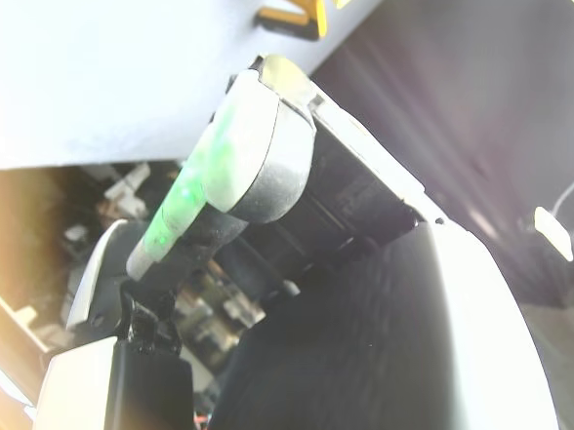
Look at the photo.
the spot at pixel (442, 54) camera depth: 745 millimeters
the spot at pixel (520, 248) depth value: 833 millimeters
distance camera to the spot at pixel (436, 60): 757 millimeters
the spot at pixel (12, 180) z distance from camera: 1161 millimeters
the spot at pixel (12, 180) to the spot at pixel (442, 54) dist: 1401 millimeters
